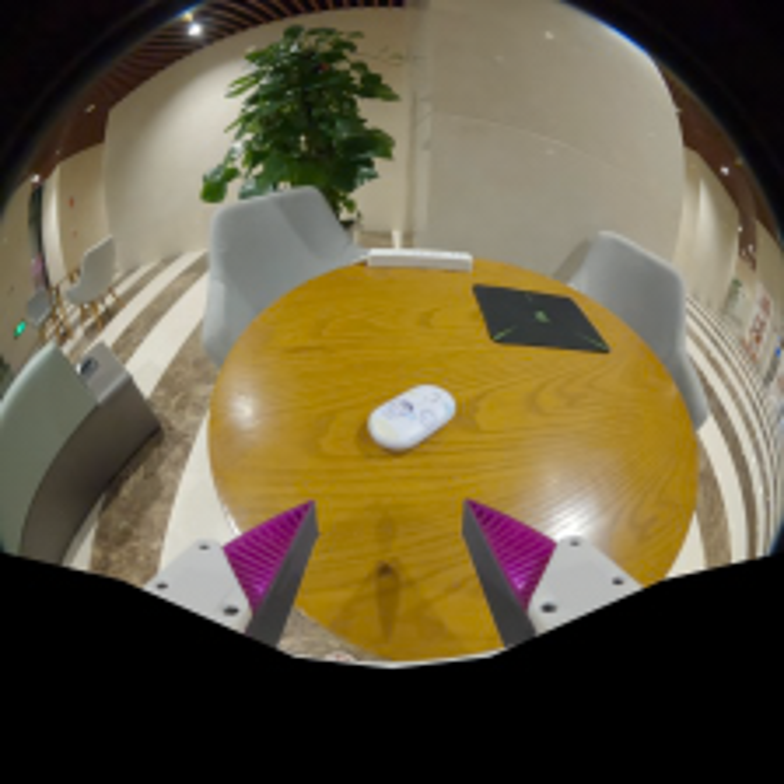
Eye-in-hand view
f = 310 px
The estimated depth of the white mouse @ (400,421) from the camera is 314 millimetres.
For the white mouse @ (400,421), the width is 50 millimetres.
